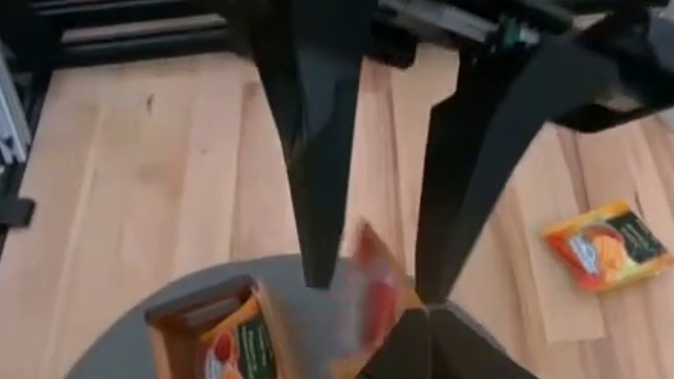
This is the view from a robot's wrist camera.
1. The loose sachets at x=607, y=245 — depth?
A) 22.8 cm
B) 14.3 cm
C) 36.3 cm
C
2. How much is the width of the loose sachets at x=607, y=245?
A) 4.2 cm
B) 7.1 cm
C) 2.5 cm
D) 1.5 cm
B
